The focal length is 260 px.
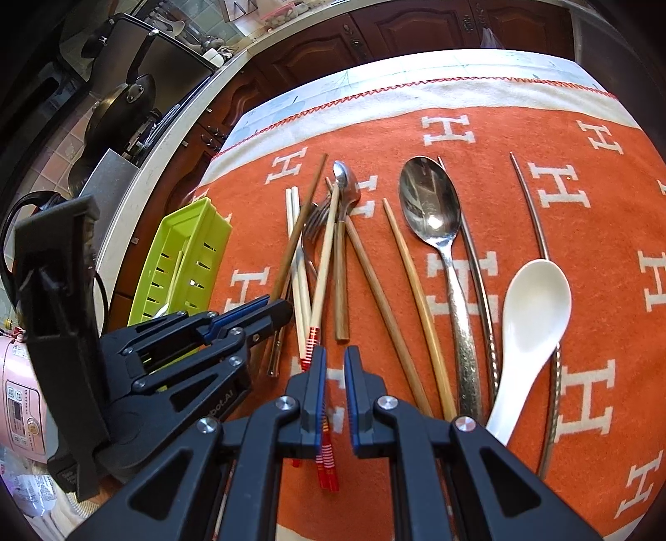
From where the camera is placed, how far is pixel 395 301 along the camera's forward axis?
153mm

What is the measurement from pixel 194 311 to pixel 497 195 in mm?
272

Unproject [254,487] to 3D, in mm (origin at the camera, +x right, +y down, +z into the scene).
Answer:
(-18, 47, 43)

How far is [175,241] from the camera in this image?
0.291 metres

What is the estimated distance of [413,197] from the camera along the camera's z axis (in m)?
0.153

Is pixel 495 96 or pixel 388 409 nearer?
pixel 388 409

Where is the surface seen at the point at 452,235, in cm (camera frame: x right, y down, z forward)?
(7.5, -3.2, 14.6)

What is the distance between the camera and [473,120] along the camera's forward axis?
16.9 cm

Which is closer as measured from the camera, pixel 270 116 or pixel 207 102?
pixel 270 116

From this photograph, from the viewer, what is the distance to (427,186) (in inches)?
5.85

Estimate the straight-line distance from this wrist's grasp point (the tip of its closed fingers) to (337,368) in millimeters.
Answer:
29

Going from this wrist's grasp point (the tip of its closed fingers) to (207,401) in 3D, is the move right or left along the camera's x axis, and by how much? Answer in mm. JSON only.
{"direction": "left", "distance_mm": 52}

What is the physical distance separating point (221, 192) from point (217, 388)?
0.961 ft

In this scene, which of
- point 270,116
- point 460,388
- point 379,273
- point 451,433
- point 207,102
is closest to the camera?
point 451,433

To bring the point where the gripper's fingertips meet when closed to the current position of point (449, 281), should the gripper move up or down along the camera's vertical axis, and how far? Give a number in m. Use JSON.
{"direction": "up", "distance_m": 0.039}

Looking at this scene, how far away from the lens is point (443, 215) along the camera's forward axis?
5.73 inches

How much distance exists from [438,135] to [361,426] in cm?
22.2

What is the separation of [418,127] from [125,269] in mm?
450

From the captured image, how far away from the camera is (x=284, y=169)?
25.5cm

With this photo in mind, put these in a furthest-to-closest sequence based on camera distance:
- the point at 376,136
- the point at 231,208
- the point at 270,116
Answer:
the point at 270,116
the point at 231,208
the point at 376,136

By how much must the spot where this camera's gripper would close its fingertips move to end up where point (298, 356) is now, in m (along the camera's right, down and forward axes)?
(-0.025, 0.011, 0.040)

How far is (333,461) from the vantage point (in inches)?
5.16

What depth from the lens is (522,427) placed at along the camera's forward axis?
0.093 m

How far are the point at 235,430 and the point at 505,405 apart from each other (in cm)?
11.8

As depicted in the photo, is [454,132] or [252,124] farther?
[252,124]

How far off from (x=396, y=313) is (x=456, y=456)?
10.0cm

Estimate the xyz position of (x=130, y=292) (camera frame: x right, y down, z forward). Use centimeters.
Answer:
(-33.4, 0.9, 32.1)
